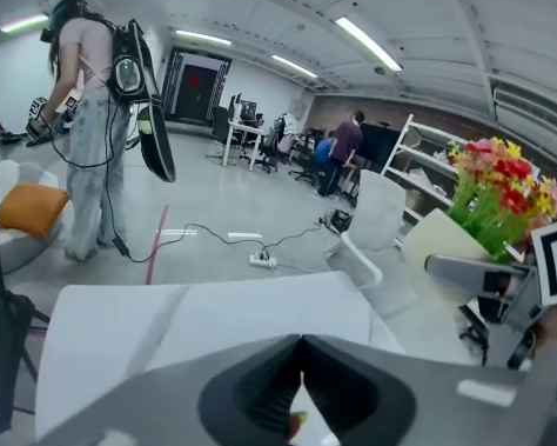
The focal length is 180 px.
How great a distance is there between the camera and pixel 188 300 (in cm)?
42.9

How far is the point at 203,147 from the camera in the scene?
12.766ft

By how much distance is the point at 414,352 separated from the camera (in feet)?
2.919

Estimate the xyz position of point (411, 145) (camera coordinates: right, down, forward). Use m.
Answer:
(2.481, -1.572, 2.759)

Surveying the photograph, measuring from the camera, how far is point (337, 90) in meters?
4.773

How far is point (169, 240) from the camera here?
120.6 centimetres

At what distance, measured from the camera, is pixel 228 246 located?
134.5cm

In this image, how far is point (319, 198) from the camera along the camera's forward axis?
123.85 inches

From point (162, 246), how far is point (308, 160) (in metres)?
3.572

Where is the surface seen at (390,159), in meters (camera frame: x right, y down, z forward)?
(1.860, -1.131, 2.621)

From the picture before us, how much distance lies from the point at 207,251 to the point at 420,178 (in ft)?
9.600

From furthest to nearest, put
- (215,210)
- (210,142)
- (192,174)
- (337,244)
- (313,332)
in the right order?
(210,142) > (192,174) > (215,210) > (337,244) > (313,332)

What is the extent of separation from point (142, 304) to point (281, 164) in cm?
469.7

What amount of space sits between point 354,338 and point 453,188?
3.206 metres

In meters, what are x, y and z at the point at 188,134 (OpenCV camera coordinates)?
(-2.663, -2.634, 4.854)

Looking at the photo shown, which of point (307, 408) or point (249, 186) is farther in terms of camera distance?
point (249, 186)

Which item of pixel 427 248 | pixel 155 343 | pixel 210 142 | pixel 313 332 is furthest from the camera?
pixel 210 142

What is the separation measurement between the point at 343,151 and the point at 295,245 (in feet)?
6.899

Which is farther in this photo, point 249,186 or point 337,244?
point 249,186

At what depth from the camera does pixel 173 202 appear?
1.652 metres

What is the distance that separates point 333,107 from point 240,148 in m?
3.499

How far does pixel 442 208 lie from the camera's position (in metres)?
2.213

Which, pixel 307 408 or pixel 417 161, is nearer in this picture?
pixel 307 408
